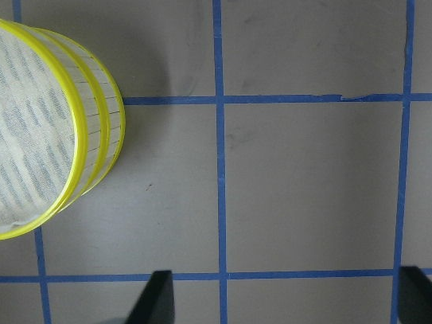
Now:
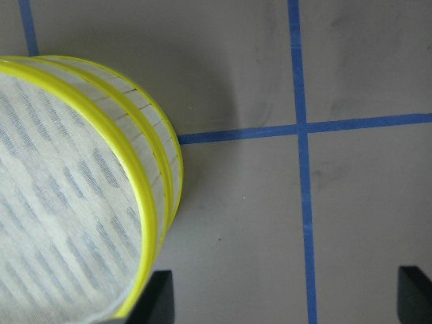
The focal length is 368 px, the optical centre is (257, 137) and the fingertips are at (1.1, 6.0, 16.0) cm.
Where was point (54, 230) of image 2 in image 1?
[14, 148]
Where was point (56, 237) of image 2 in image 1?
[16, 154]
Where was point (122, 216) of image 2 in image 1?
[65, 141]
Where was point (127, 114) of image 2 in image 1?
[78, 67]
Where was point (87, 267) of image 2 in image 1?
[36, 180]
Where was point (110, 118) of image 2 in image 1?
[62, 64]
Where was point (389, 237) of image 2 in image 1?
[285, 193]
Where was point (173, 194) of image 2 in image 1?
[111, 137]
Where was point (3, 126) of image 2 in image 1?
out of view
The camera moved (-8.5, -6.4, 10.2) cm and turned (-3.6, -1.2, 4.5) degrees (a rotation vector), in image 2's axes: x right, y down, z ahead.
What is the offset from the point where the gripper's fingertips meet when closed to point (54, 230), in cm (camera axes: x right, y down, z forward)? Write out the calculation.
Same point in image 1: (14, 148)
Lens distortion: small
Without the rotation = (14, 148) rotated by (3.6, 1.2, -4.5) degrees = (26, 143)
Disparity in y = 143 − 230 = -87 px
Pixels from centre = 143 − 137 = 6 px
Depth = (focal length × move down − pixels from centre × move ahead) / disparity = (368 × (-6.4) − 6 × 10.2) / (-87) = (-2355.2 − 61.2) / (-87) = -2416.4 / (-87) = 27.8 cm
Right of the camera = (x − centre x) × depth / focal length = (54 − 257) × 27.8 / 368 = -15.3 cm
Down from the camera = (y − centre y) × depth / focal length = (230 − 137) × 27.8 / 368 = 7.0 cm
Offset = (right, down, depth) − fingertips = (-15.3, 7.0, 27.8) − (1.1, 6.0, 16.0) = (-16.4, 1.0, 11.8) cm
Is that point where the fingertips would close? no
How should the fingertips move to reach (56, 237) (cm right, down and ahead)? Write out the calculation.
Same point in image 1: (16, 154)
Lens distortion: small
Without the rotation = (16, 154) rotated by (3.6, 1.2, -4.5) degrees = (29, 149)
Disparity in y = 149 − 237 = -88 px
Pixels from centre = 149 − 137 = 12 px
Depth = (focal length × move down − pixels from centre × move ahead) / disparity = (368 × (-6.4) − 12 × 10.2) / (-88) = (-2355.2 − 122.4) / (-88) = -2477.6 / (-88) = 28.2 cm
Right of the camera = (x − centre x) × depth / focal length = (56 − 257) × 28.2 / 368 = -15.4 cm
Down from the camera = (y − centre y) × depth / focal length = (237 − 137) × 28.2 / 368 = 7.7 cm
Offset = (right, down, depth) − fingertips = (-15.4, 7.7, 28.2) − (1.1, 6.0, 16.0) = (-16.5, 1.7, 12.2) cm
Is that point where the fingertips would close? no
